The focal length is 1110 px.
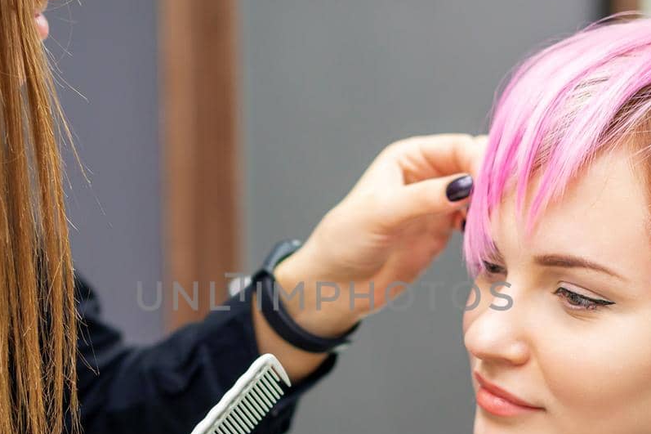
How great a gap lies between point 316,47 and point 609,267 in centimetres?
59

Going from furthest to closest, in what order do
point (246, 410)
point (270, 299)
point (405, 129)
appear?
1. point (405, 129)
2. point (270, 299)
3. point (246, 410)

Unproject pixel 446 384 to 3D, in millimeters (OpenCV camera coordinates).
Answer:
(133, 184, 1210)

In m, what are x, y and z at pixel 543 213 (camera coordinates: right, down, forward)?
(0.14, 0.00, 0.72)

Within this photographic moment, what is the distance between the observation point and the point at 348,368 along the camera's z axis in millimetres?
1276

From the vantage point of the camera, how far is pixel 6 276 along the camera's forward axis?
608 millimetres

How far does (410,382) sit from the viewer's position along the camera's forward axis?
1.24 meters

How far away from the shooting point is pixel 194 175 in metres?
1.31

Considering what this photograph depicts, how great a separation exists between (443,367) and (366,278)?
348 mm

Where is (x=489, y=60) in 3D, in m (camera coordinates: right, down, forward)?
(0.17, -0.16, 1.15)

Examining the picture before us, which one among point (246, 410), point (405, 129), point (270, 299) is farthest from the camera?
point (405, 129)

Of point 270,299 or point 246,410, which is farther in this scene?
point 270,299

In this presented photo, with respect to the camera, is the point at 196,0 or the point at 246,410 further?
the point at 196,0

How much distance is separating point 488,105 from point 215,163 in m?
0.34

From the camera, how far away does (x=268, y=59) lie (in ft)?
4.11

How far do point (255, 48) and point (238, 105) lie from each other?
67 millimetres

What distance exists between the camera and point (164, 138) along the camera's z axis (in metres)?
1.27

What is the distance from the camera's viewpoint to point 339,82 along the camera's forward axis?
1.20 meters

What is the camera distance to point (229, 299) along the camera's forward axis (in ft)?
2.99

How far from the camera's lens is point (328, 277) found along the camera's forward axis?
34.6 inches

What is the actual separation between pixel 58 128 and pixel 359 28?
583mm

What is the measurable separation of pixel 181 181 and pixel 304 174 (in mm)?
177

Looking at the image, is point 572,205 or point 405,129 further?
point 405,129
